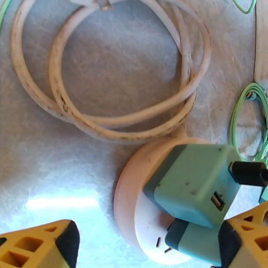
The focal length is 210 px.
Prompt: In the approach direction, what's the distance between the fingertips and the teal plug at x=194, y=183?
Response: Approximately 1.6 cm

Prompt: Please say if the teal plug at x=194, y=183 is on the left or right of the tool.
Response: Right

